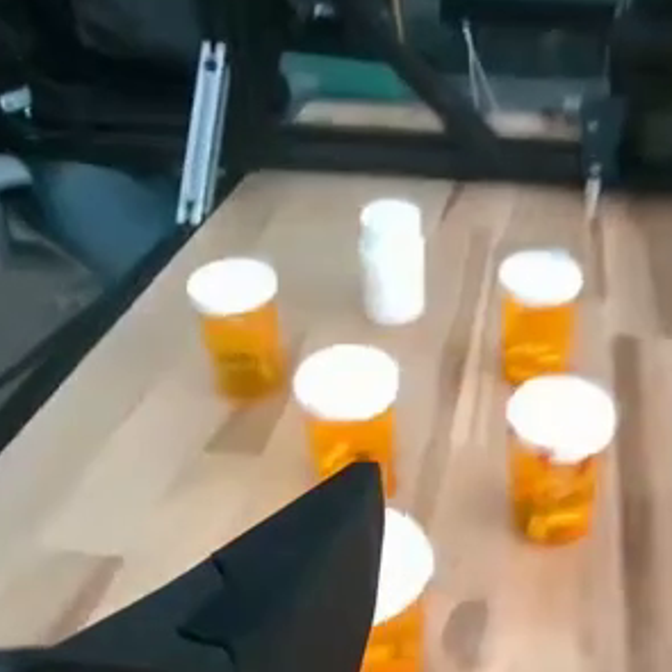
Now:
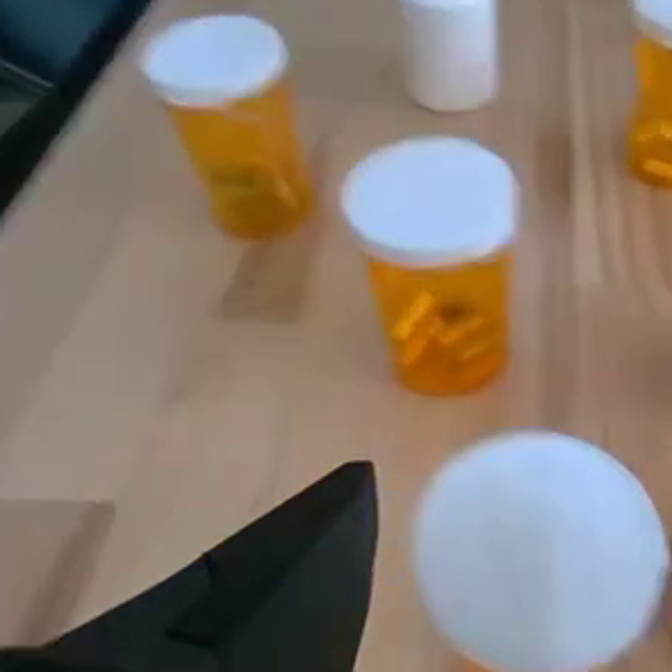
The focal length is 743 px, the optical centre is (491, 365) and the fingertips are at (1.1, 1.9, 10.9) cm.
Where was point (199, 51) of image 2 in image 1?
[223, 281]
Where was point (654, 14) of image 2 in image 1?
[508, 282]
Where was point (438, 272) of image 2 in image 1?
[345, 426]
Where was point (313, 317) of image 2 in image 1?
[272, 454]
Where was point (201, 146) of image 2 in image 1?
[213, 339]
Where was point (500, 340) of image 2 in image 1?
[387, 475]
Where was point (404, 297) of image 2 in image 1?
[326, 442]
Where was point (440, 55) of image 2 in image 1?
[384, 289]
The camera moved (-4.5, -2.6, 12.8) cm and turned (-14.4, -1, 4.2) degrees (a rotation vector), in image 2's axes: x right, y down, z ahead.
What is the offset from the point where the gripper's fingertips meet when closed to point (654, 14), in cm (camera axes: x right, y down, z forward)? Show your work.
Same point in image 1: (508, 282)
Lens distortion: small
With the camera's turn undone = (508, 282) rotated by (14.4, 1, -4.2) degrees = (509, 82)
Disparity in x = 509 - 654 = -145 px
Pixels from centre = 509 - 491 = 18 px
Depth = (focal length * move right - pixels from centre * move ahead) / disparity = (743 * (-4.5) - 18 * 12.8) / (-145) = (-3343.5 - 230.4) / (-145) = -3573.9 / (-145) = 24.6 cm
Right of the camera = (x - centre x) * depth / focal length = (654 - 491) * 24.6 / 743 = 5.4 cm
Down from the camera = (y - centre y) * depth / focal length = (14 - 365) * 24.6 / 743 = -11.6 cm
Offset = (right, down, depth) - fingertips = (5.4, -11.6, 24.6) - (1.1, 1.9, 10.9) = (4.3, -13.5, 13.7) cm
Between the fingers? no
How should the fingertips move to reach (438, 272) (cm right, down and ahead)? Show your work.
Same point in image 1: (345, 426)
Lens distortion: small
With the camera's turn undone = (345, 426) rotated by (14.4, 1, -4.2) degrees = (355, 248)
Disparity in x = 355 - 438 = -83 px
Pixels from centre = 355 - 491 = -136 px
Depth = (focal length * move right - pixels from centre * move ahead) / disparity = (743 * (-4.5) - (-136) * 12.8) / (-83) = (-3343.5 - (-1740.8)) / (-83) = -1602.7 / (-83) = 19.3 cm
Right of the camera = (x - centre x) * depth / focal length = (438 - 491) * 19.3 / 743 = -1.4 cm
Down from the camera = (y - centre y) * depth / focal length = (272 - 365) * 19.3 / 743 = -2.4 cm
Offset = (right, down, depth) - fingertips = (-1.4, -2.4, 19.3) - (1.1, 1.9, 10.9) = (-2.5, -4.3, 8.4) cm
Between the fingers? no
